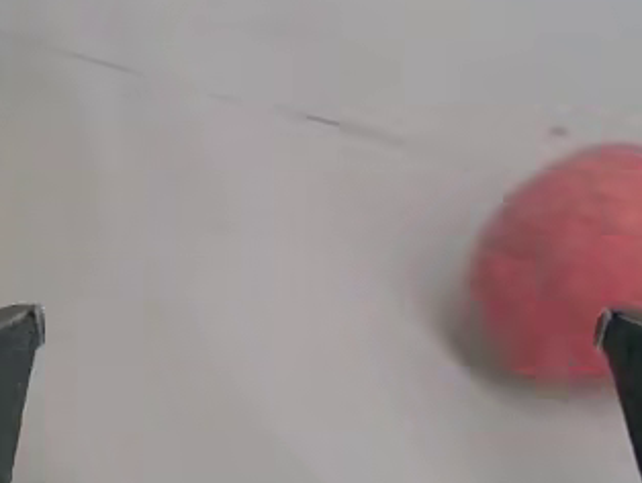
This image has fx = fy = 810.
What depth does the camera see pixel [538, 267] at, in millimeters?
208mm.

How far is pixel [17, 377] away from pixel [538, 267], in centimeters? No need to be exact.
15cm.

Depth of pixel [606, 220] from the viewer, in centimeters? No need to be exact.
20cm.

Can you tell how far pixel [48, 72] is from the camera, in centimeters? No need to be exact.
32cm.

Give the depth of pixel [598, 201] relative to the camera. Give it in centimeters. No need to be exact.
20cm.

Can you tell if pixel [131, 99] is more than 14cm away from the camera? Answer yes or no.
Yes.

